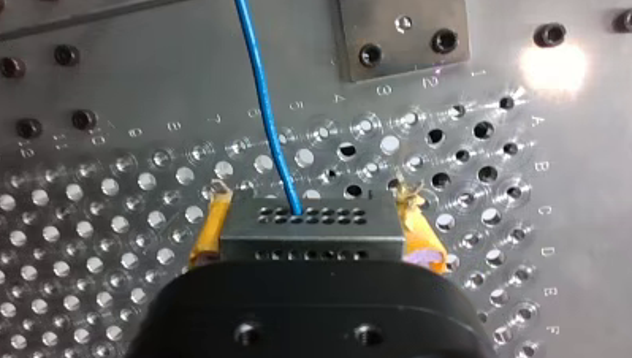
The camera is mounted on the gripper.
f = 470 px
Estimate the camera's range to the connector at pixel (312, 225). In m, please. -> About 0.114 meters.
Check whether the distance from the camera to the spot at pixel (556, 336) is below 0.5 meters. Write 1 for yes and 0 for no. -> 1
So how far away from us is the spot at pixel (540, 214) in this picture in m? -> About 0.217 meters.
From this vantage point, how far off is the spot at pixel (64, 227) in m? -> About 0.247 meters.
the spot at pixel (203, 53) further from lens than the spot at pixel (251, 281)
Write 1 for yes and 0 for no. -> 1
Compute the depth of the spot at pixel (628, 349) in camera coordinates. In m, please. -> About 0.225 meters.
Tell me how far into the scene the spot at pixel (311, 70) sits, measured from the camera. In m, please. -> About 0.215 meters.
